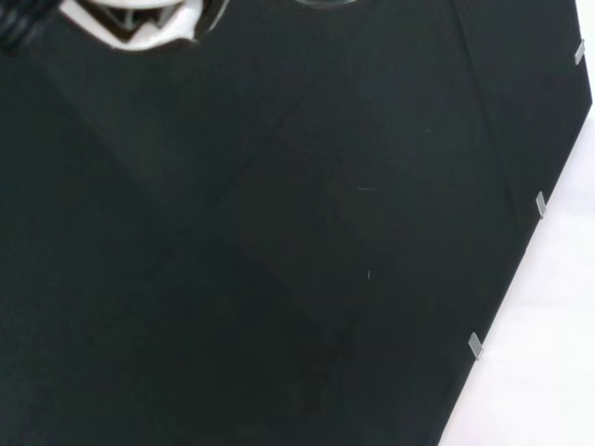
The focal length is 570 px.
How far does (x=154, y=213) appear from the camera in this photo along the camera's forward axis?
38.5 centimetres

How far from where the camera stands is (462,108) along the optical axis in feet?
2.212

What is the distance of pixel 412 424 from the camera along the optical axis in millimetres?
678

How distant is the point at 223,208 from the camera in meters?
0.428

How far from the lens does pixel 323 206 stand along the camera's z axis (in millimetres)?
512

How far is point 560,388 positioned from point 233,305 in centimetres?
50.1

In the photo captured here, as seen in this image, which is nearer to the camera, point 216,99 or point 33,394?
point 33,394

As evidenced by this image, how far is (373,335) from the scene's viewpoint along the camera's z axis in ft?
1.953

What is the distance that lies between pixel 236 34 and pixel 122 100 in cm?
10.7

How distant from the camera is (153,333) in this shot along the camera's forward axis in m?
0.396

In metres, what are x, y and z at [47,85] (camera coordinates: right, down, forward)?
(-0.143, -0.078, 0.324)

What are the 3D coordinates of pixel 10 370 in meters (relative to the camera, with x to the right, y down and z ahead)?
(-0.166, 0.084, 0.328)

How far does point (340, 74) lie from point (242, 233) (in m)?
0.175

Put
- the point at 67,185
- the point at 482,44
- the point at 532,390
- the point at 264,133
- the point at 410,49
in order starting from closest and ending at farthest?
the point at 67,185
the point at 264,133
the point at 410,49
the point at 482,44
the point at 532,390

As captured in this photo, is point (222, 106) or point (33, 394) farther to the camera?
point (222, 106)

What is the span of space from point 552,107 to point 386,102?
440 millimetres

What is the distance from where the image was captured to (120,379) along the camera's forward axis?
38.2 centimetres

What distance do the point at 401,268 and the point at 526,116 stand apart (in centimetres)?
34.7

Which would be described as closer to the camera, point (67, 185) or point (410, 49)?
point (67, 185)

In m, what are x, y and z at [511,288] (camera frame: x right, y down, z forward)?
(0.309, 0.095, 0.835)

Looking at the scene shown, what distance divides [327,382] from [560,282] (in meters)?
0.445

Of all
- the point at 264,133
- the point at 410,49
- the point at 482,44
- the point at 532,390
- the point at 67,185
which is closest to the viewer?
the point at 67,185

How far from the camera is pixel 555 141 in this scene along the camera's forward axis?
0.901 metres
